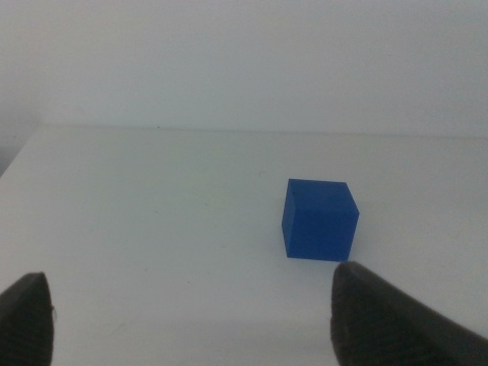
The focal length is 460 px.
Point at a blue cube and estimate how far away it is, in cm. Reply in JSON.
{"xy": [321, 212], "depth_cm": 36.3}
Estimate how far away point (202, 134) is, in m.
0.62
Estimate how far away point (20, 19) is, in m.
0.56
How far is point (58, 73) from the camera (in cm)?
59.4
